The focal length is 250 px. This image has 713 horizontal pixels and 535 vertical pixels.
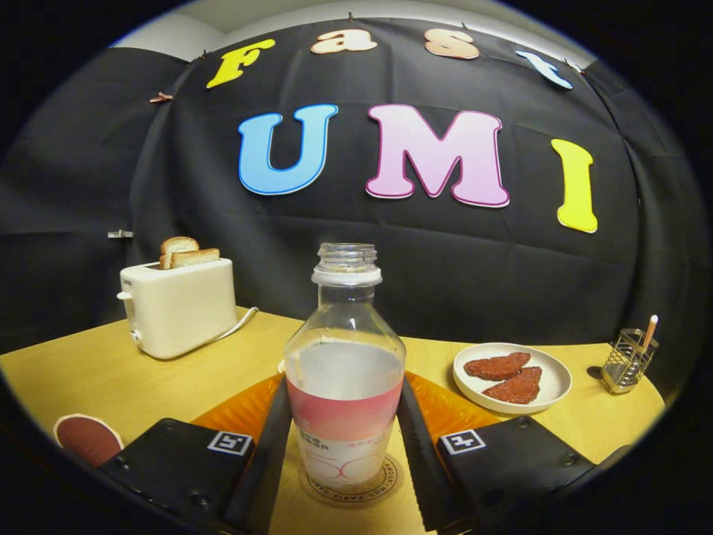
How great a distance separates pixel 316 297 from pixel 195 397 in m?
0.436

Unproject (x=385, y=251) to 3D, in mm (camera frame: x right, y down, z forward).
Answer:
(67, -43, 594)

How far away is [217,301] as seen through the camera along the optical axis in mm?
428

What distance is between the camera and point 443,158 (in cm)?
53.1

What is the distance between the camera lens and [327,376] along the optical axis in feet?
0.319

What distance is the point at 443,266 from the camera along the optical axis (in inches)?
22.28

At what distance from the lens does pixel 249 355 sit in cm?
37.3

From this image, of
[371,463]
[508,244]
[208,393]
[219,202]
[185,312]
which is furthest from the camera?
[219,202]

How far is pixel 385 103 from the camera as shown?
0.539 m

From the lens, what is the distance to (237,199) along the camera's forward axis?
0.677 meters

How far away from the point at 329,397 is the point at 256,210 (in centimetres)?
67.7

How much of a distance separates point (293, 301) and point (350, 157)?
462mm

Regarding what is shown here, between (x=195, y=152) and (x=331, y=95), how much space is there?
1.791 feet

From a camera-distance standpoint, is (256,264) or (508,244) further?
(256,264)

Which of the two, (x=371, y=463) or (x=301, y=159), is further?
(x=301, y=159)

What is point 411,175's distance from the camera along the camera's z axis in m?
0.554

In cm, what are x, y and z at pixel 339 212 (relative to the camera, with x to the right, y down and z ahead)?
(-4.1, -15.3, 60.8)

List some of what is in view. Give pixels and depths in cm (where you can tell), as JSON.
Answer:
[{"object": "cream toaster", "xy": [178, 306], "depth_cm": 33.8}, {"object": "pale printed coaster", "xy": [352, 495]}, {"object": "uncapped bottle", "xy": [344, 373], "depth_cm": 9.7}]
